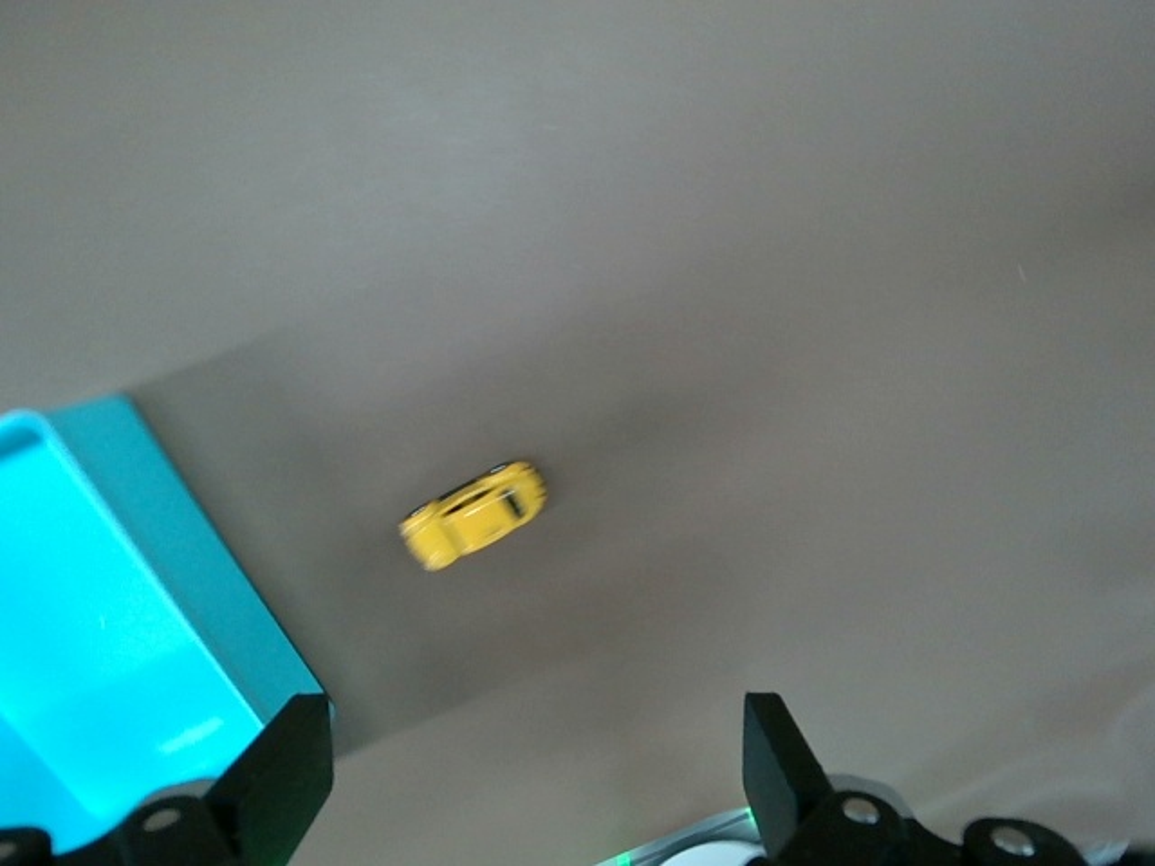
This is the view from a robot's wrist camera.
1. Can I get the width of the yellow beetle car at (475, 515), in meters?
Probably around 0.047 meters.
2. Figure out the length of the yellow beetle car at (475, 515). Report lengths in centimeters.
close to 11.3 centimeters
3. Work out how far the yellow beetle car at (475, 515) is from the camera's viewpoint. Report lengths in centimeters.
The depth is 49.9 centimeters.
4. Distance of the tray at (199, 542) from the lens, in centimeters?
Its depth is about 49.5 centimeters.
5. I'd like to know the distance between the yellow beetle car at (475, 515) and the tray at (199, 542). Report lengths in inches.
Approximately 7.8 inches.
